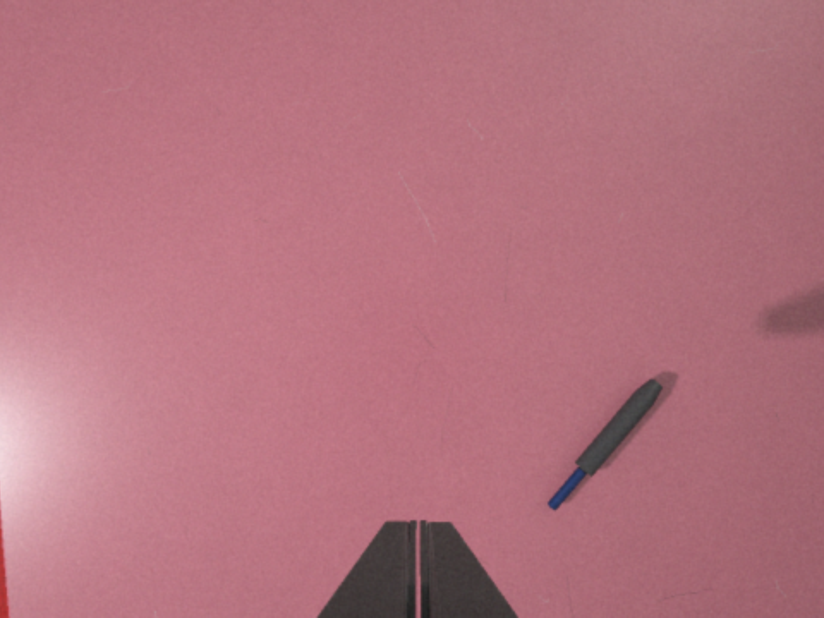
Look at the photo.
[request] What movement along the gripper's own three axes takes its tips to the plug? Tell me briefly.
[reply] To get to the plug: 3 in to the right, 0 in up and 3 in forward.
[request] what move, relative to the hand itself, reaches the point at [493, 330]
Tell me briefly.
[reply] You'd move 1 in to the right, 2 in up and 4 in forward.
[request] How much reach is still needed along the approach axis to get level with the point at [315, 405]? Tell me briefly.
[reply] Approximately 4 in.
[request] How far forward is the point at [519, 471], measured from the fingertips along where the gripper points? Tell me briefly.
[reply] Still 4 in.
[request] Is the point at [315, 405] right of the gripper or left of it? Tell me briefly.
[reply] Easy: left.
